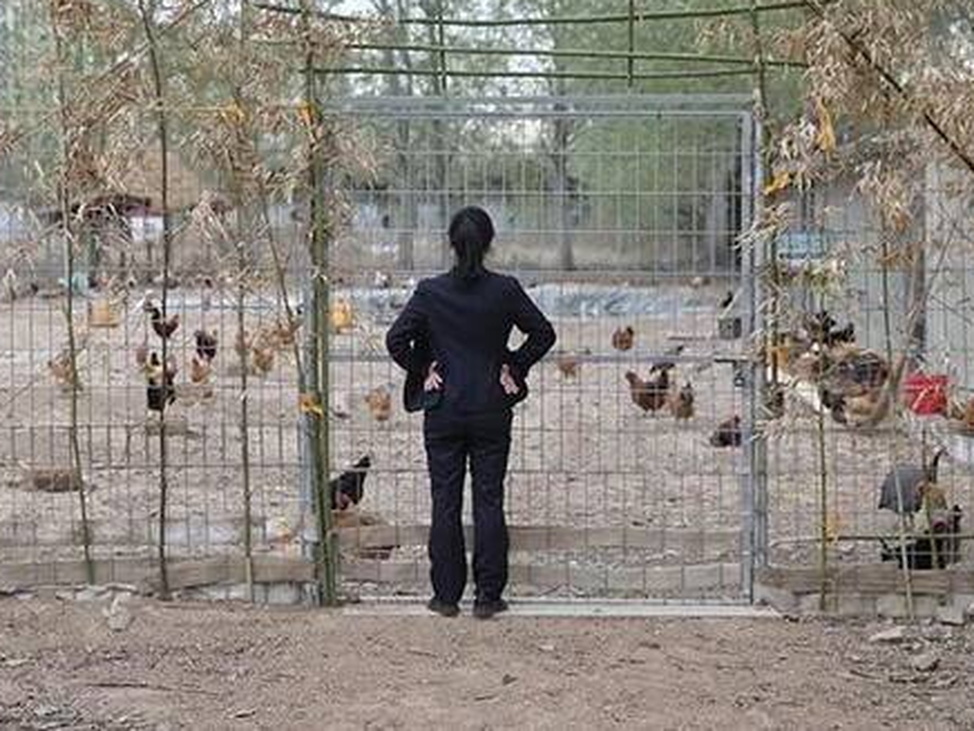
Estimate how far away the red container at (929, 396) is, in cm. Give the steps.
Endpoints: (902, 393), (949, 393)
True size ≈ 23.3 cm
Size in pixels = 949 − 902 = 47 px
Focal length ≈ 1620 px
Depth = focal length × true size / size in pixels = 1620 × 23.3 / 47 = 803.1 cm
